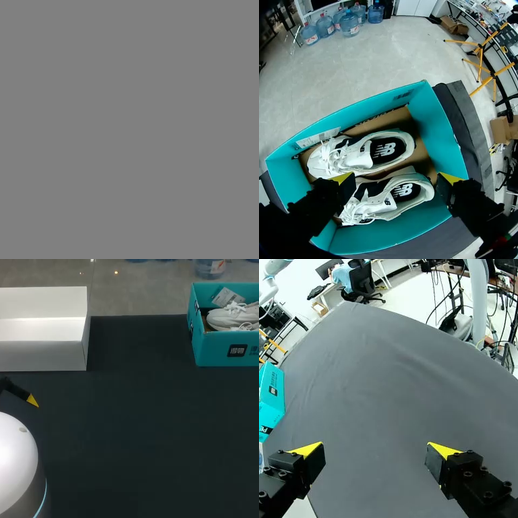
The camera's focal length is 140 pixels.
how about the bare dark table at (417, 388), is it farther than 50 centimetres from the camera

no

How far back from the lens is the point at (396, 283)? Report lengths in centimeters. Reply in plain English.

It's 263.0 centimetres away.

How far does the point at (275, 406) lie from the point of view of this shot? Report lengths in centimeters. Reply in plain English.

Approximately 49.9 centimetres.

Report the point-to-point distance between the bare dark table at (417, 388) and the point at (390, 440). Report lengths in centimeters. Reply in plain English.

It's about 14.4 centimetres.

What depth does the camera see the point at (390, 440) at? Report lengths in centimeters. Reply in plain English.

It's roughly 31.5 centimetres from the lens.

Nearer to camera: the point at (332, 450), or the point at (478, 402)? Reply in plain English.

The point at (478, 402) is closest.

